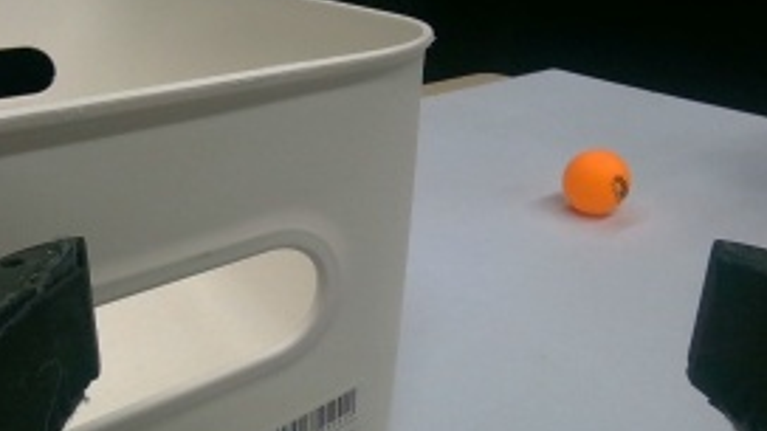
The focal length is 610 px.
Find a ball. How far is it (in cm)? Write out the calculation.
Location: (593, 181)
Edges: (596, 150), (596, 218)
Span in pixels = 218 - 150 = 68 px
Actual span ~ 4.3 cm
Depth = focal length * actual span / span in pixels = 610 * 4.3 / 68 = 38.6 cm
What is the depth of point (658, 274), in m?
0.334
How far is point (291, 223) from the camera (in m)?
0.139
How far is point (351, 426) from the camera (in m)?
0.184
